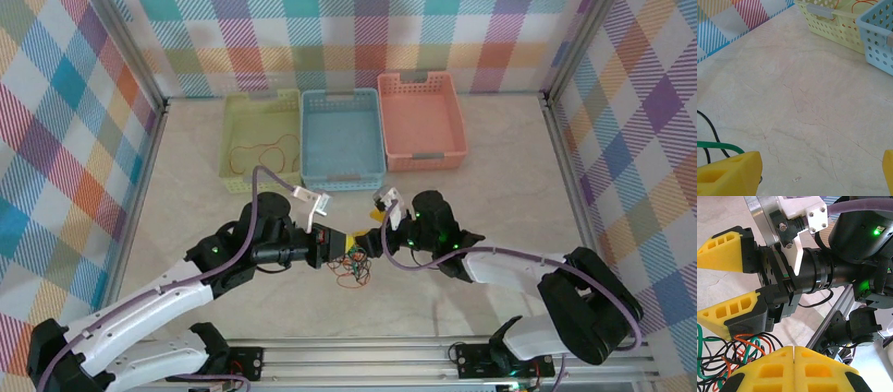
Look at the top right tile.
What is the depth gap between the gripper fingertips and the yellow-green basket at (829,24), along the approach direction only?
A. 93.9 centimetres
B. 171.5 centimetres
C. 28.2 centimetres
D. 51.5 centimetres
C
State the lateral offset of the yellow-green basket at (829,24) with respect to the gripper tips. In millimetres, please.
Right by 18 millimetres
